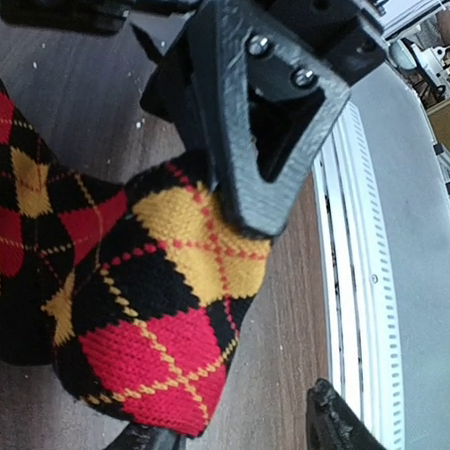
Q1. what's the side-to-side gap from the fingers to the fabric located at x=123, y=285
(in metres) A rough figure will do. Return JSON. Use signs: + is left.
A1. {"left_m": 0.03}

